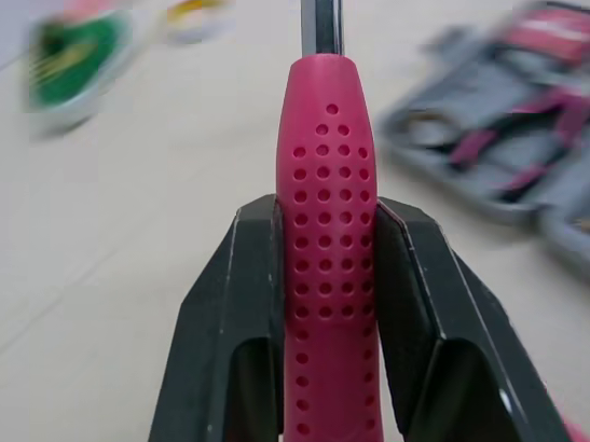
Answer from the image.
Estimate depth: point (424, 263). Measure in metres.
Somewhere near 0.064 metres.

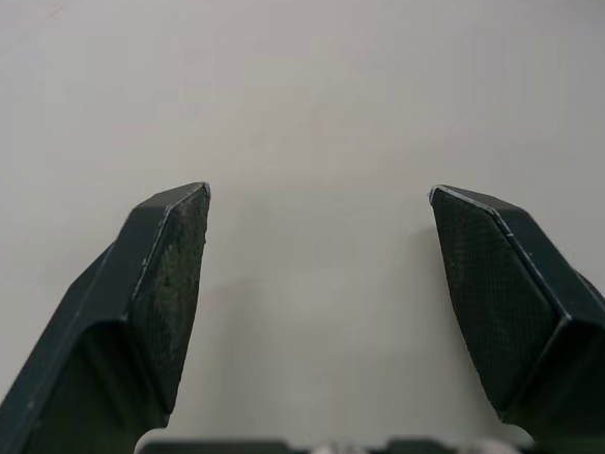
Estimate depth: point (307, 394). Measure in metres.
Somewhere near 0.099 metres.

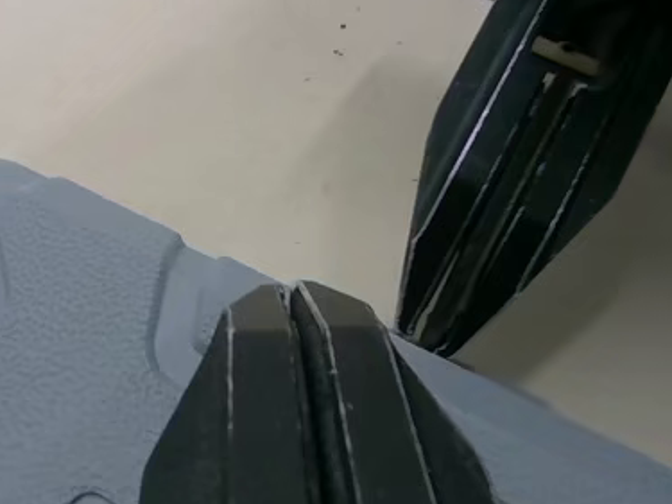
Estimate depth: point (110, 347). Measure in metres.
Somewhere near 0.099 metres.

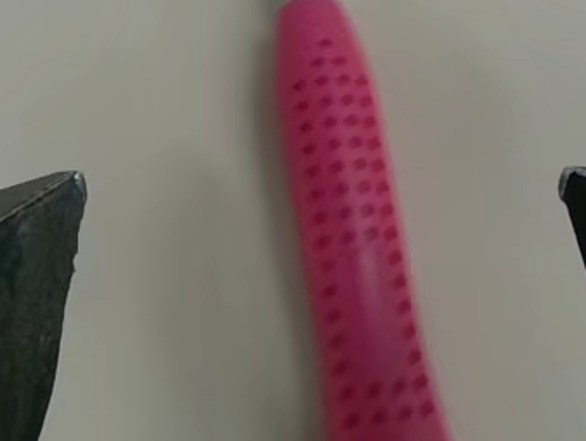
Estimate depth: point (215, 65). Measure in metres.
Somewhere near 0.158 metres.

